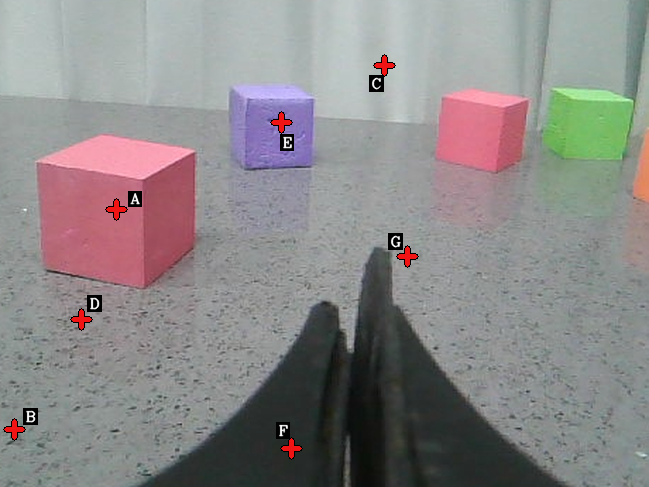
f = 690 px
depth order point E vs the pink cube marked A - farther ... Point E.
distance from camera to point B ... 10.5 inches.
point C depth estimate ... 29.7 inches.
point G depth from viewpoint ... 16.8 inches.
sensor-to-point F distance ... 2.9 inches.
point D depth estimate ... 13.4 inches.
